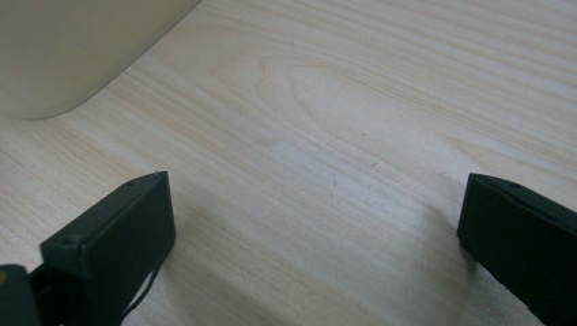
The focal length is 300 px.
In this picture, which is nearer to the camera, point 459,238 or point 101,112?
point 459,238

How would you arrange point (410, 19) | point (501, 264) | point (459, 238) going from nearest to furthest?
point (501, 264) → point (459, 238) → point (410, 19)

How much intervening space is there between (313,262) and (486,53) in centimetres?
12.1

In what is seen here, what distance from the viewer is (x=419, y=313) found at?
0.281 feet

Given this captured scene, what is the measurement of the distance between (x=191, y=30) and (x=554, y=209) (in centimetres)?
14.8

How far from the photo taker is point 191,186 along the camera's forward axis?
104mm

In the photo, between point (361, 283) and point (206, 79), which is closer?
point (361, 283)

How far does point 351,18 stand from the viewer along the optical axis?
143 millimetres

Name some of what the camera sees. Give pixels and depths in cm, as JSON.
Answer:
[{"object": "tub", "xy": [75, 46], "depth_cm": 10.6}]

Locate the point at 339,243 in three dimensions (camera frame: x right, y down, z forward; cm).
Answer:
(1.7, 2.6, 9.5)

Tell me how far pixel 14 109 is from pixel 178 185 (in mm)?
70

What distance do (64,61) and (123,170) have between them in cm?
4.4

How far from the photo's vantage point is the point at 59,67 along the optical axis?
0.105 meters

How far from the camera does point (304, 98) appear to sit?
0.398ft

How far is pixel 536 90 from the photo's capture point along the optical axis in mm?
122

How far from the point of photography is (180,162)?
108mm

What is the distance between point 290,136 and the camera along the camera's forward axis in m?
0.113

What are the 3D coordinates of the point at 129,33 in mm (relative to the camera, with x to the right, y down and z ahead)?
(-66, -54, 122)
